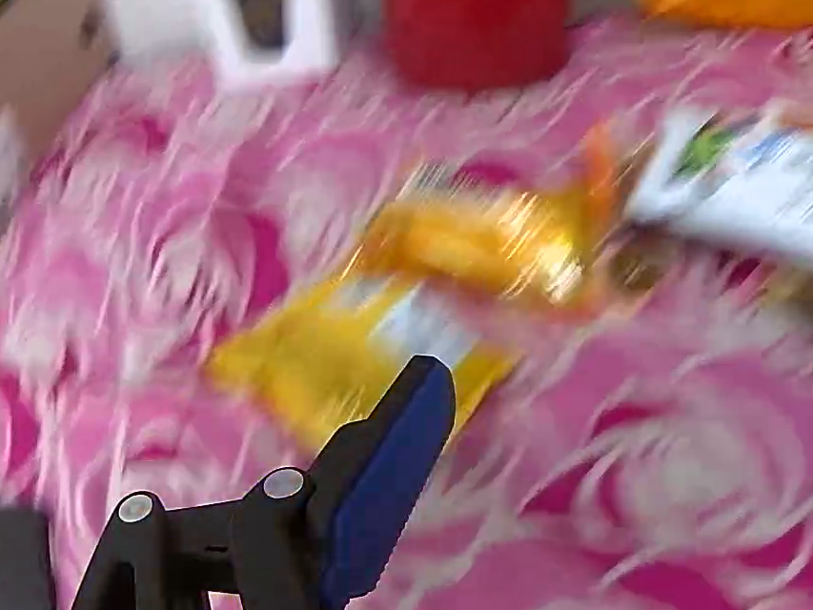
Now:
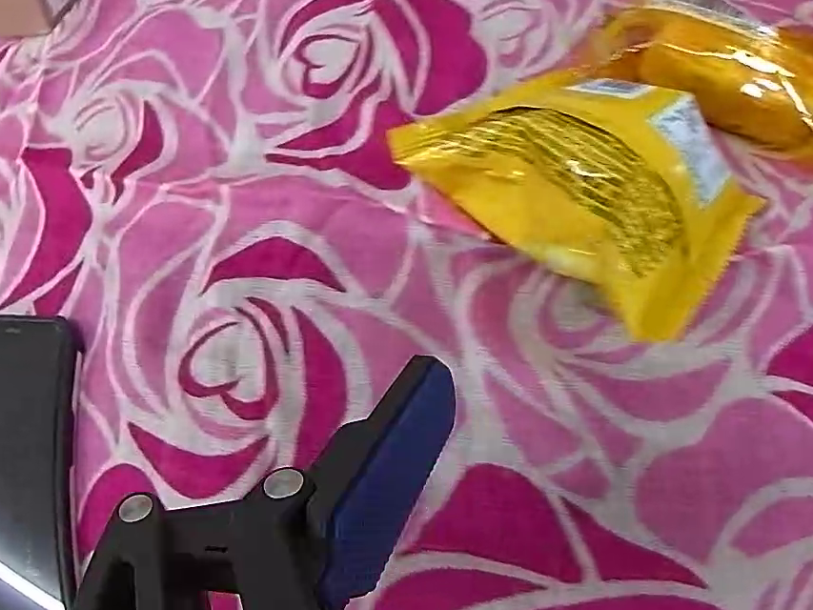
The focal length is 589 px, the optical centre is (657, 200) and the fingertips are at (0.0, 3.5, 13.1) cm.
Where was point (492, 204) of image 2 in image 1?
[286, 401]
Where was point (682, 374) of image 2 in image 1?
[447, 522]
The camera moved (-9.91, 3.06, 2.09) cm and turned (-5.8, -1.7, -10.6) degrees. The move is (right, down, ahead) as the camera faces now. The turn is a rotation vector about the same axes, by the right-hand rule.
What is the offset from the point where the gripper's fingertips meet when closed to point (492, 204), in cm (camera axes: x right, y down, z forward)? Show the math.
Same point in image 1: (286, 401)
Lens distortion: too large to triangulate
Estimated depth ≈ 17.6 cm
Right of the camera ≈ -5.1 cm
Down from the camera ≈ 0.1 cm
Offset = (right, down, depth) − fingertips = (-5.1, 0.1, 17.6) − (0.0, 3.5, 13.1) = (-5.1, -3.4, 4.5) cm
Would the fingertips close on that exact spot? no
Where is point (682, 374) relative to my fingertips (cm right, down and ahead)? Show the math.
Same point in image 1: (447, 522)
Lens distortion: too large to triangulate
Estimated depth ≈ 17.6 cm
Right of the camera ≈ 0.8 cm
Down from the camera ≈ 5.4 cm
Offset = (right, down, depth) − fingertips = (0.8, 5.4, 17.6) − (0.0, 3.5, 13.1) = (0.8, 1.9, 4.5) cm
Would the fingertips close on that exact spot? no
